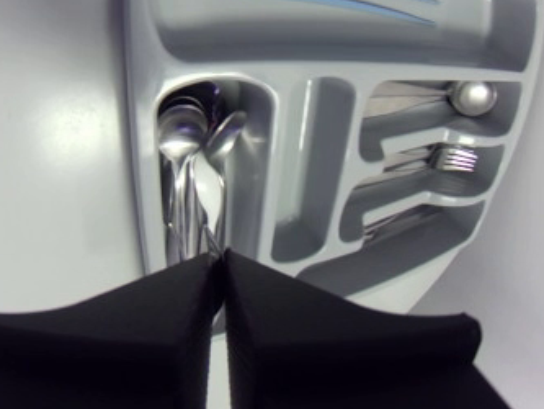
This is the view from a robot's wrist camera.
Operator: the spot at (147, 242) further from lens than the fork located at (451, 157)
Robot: no
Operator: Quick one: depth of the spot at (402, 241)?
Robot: Looking through the camera, the spot at (402, 241) is about 14.5 inches away.
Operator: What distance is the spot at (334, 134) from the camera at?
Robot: Looking through the camera, the spot at (334, 134) is about 8.6 inches away.
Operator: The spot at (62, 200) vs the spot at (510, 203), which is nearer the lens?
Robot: Of the spot at (62, 200) and the spot at (510, 203), the one in front from the camera's view is the spot at (62, 200).
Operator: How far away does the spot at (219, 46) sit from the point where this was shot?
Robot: The distance from the camera to the spot at (219, 46) comes out to 6.8 inches.
